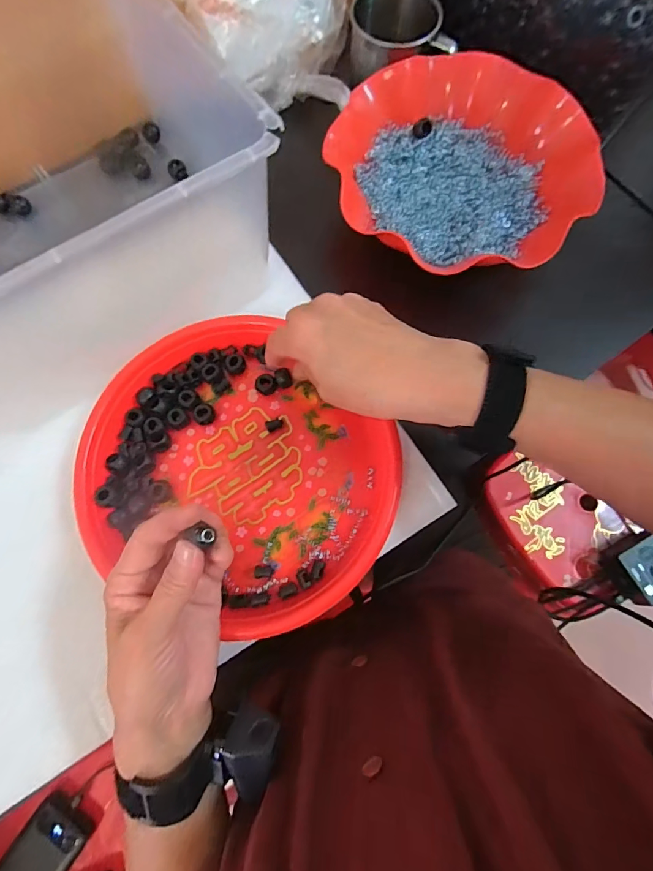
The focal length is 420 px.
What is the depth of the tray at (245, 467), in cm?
32.4
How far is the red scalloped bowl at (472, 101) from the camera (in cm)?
38.0
